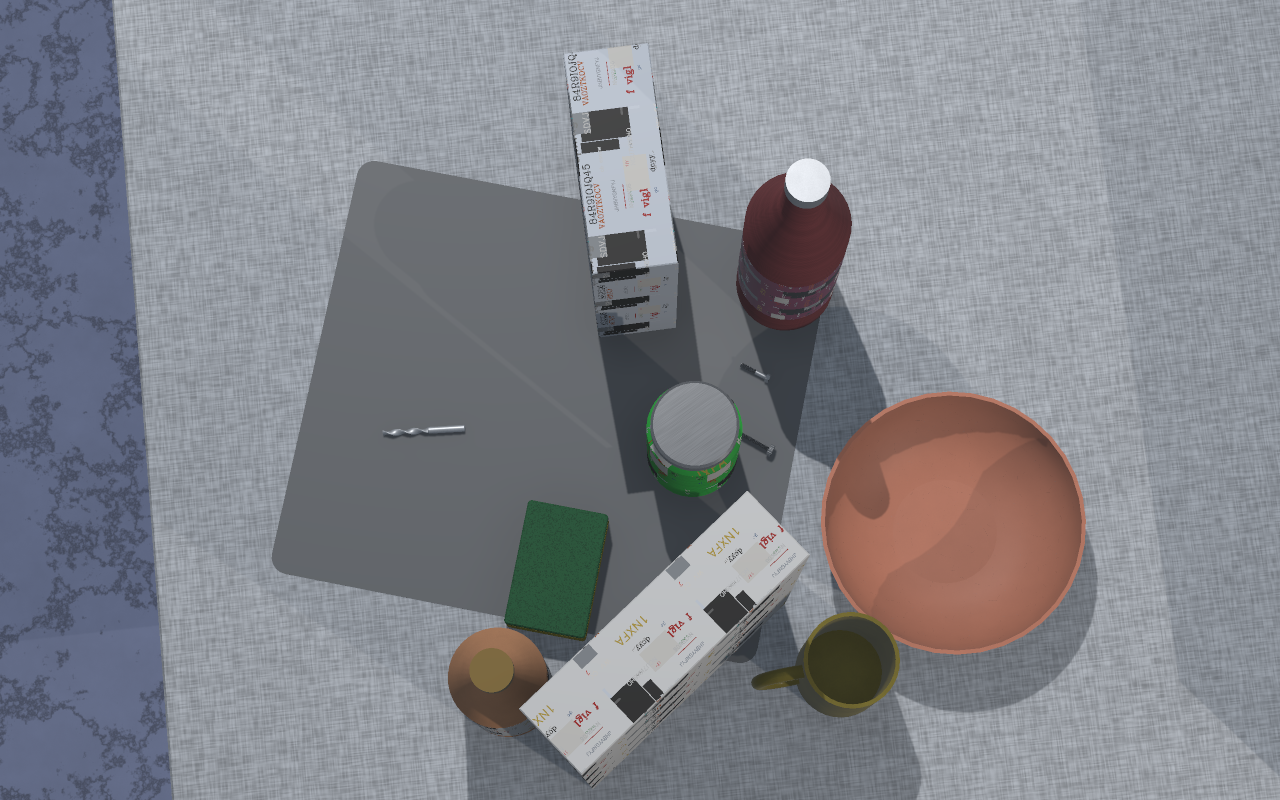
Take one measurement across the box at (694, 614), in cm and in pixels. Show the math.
Real size ≈ 20.1 cm
Opposite edges: (556, 748), (784, 529)
Size in the image = √((784 - 556)² + (748 - 529)²) = 316 px
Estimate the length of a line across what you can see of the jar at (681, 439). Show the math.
Real size ≈ 6.7 cm
Opposite edges: (647, 439), (740, 439)
Size in the image = 740 - 647 = 93 px
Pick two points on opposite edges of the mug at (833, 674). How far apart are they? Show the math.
Real size ≈ 6.8 cm
Opposite edges: (806, 641), (863, 710)
Size in the image = √((863 - 806)² + (710 - 641)²) = 89 px
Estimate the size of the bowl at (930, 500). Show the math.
Real size ≈ 19.7 cm
Opposite edges: (859, 429), (1047, 616)
Size in the image = √((1047 - 859)² + (616 - 429)²) = 265 px
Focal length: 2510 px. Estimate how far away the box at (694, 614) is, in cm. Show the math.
Distance = focal length × real size / size in the image = 2510 × 20.1 / 316 = 159.7 cm
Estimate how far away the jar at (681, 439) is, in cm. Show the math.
Distance = focal length × real size / size in the image = 2510 × 6.7 / 93 = 180.8 cm
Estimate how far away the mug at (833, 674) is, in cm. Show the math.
Distance = focal length × real size / size in the image = 2510 × 6.8 / 89 = 191.8 cm
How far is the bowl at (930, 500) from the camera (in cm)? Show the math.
Distance = focal length × real size / size in the image = 2510 × 19.7 / 265 = 186.6 cm
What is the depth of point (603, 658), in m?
1.60
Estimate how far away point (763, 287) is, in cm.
184.0
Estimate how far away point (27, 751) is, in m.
2.58
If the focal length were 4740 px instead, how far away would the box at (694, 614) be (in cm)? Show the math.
Distance = focal length × real size / size in the image = 4740 × 20.1 / 316 = 301.5 cm
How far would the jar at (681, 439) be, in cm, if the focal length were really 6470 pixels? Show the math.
Distance = focal length × real size / size in the image = 6470 × 6.7 / 93 = 466.1 cm
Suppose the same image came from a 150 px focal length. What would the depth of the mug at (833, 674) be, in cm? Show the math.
Distance = focal length × real size / size in the image = 150 × 6.8 / 89 = 11.5 cm
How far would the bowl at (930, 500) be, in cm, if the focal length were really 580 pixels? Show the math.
Distance = focal length × real size / size in the image = 580 × 19.7 / 265 = 43.1 cm
